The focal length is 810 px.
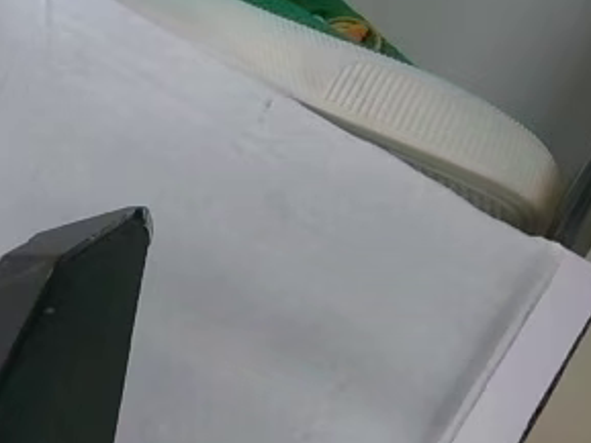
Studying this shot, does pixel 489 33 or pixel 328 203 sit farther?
pixel 489 33

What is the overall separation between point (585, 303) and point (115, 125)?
3.89 inches

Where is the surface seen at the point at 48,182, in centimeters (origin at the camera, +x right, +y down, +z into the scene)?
(-5.2, -0.8, 17.3)

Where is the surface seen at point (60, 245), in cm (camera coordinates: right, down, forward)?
(-2.4, 0.2, 8.5)

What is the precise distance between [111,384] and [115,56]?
0.097m

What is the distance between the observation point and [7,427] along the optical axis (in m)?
0.066

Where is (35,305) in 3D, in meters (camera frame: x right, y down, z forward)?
(-0.023, 0.007, 0.074)

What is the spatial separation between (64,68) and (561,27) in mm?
164

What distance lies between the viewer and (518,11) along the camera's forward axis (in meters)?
0.261

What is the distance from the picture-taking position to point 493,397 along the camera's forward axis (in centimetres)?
13.5

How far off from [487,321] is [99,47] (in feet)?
0.319

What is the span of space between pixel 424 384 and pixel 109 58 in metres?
0.093

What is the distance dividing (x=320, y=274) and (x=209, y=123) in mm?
39

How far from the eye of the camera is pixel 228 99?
0.162 metres

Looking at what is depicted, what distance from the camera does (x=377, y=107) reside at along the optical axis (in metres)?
0.174

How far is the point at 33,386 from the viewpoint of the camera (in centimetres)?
7.0

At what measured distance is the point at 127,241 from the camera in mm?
97

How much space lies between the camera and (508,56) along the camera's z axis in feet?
0.844

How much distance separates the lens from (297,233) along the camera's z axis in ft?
0.503

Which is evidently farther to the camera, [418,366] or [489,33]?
[489,33]
